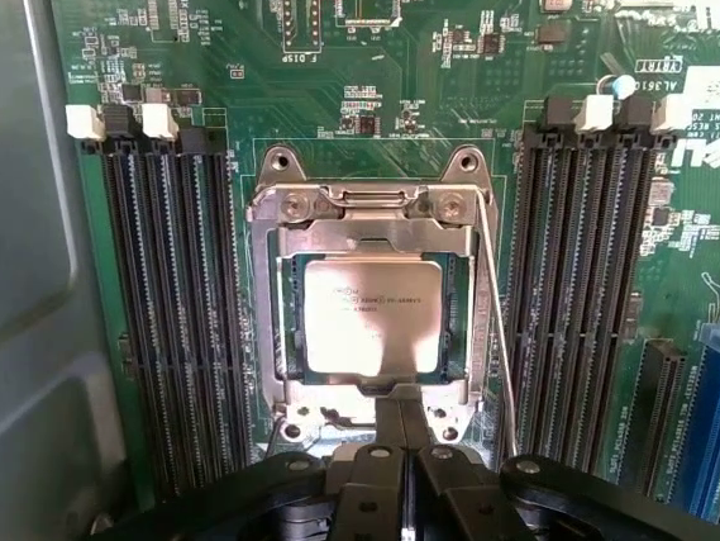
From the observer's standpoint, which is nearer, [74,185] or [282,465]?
[282,465]

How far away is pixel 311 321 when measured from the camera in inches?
6.13

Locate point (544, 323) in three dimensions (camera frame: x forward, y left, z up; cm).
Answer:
(15.9, -5.9, -1.7)

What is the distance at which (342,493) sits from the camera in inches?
3.52

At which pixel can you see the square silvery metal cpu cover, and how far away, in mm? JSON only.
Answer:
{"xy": [373, 327], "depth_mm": 156}

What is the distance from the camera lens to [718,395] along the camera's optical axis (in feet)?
0.524

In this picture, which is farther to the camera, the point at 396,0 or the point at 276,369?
the point at 276,369

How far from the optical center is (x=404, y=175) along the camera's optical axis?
149 mm

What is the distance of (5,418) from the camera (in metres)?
0.126

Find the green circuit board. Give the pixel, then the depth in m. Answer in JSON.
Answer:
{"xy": [370, 81], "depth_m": 0.142}

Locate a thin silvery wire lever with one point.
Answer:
(500, 332)

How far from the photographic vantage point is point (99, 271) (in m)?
0.160

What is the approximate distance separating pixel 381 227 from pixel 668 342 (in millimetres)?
103

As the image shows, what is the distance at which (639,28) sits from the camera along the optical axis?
0.136 m

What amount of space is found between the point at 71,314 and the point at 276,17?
0.354 ft

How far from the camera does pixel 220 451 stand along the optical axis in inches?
7.06

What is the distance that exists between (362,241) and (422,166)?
28 mm

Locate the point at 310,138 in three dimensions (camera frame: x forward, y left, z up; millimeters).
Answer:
(147, 14, 39)

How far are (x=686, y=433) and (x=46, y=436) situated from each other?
0.689ft

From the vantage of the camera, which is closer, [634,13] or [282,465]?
[282,465]
